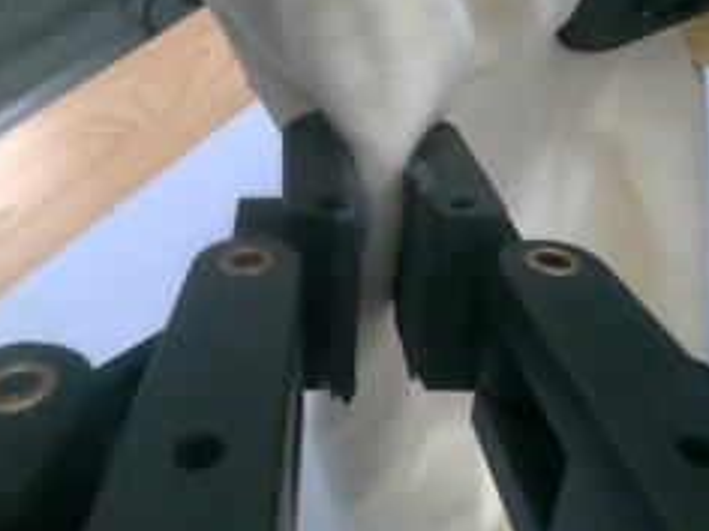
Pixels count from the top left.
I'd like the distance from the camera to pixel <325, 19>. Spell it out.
four inches

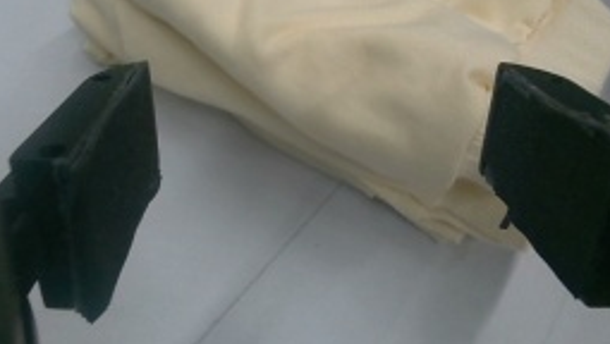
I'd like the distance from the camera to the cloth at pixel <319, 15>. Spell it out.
seven inches

